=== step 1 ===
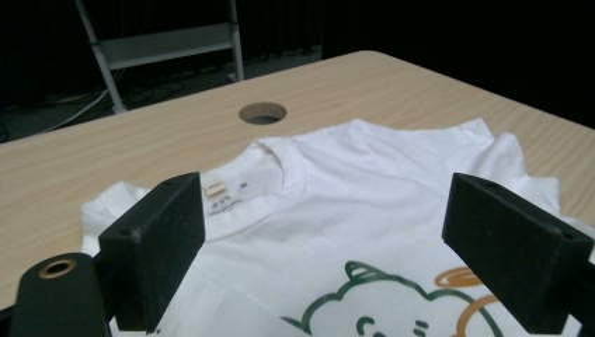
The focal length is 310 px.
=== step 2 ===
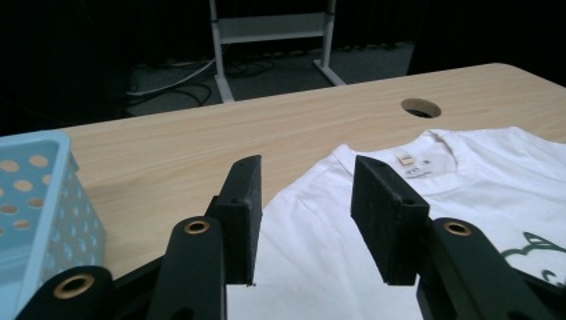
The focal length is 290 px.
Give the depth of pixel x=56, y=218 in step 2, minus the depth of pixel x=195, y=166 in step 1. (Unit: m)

-0.116 m

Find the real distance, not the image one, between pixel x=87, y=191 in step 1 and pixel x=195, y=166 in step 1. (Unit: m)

0.079 m

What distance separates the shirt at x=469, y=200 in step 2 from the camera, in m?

0.244 m

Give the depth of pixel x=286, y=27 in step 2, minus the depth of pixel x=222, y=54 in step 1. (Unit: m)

-0.417 m

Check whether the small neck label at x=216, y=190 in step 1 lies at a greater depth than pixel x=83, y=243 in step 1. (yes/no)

yes

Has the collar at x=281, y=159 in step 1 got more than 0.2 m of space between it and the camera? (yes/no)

yes

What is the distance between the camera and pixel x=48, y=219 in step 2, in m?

0.127 m

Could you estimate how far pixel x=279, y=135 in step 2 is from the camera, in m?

0.320 m

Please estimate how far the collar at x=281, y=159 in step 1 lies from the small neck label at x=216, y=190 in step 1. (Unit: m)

0.057 m

